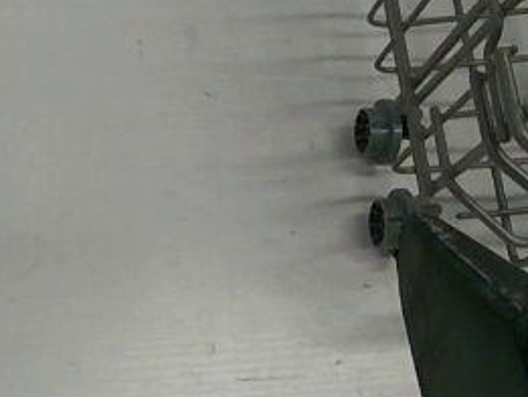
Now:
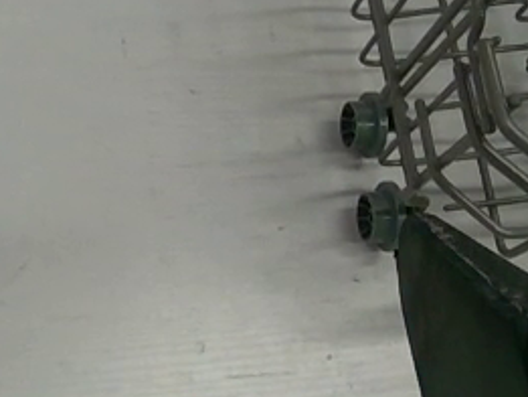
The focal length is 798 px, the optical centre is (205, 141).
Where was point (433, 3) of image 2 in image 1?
[450, 11]
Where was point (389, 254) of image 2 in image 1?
[392, 256]
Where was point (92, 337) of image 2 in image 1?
[102, 336]
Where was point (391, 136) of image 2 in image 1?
[405, 143]
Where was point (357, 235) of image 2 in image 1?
[368, 241]
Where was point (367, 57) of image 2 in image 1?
[382, 64]
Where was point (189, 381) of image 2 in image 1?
[197, 383]
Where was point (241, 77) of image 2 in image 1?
[256, 82]
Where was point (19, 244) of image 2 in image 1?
[32, 242]
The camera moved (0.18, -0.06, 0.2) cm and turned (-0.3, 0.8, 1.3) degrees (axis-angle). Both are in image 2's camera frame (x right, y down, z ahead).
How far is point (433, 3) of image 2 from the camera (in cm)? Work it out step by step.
Same point in image 1: (450, 11)
Lens distortion: small
Corrected for the turn = (450, 11) rotated by (0.3, -0.8, -1.3) degrees = (435, 2)
Parallax in x = 435 - 433 = 2 px, too small to triangulate
Estimated depth ≈ 49.4 cm
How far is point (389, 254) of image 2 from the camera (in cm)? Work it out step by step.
Same point in image 1: (392, 256)
Lens distortion: small
Corrected for the turn = (392, 256) rotated by (0.3, -0.8, -1.3) degrees = (383, 247)
Parallax in y = 247 - 254 = -7 px, too small to triangulate
Estimated depth ≈ 42.2 cm
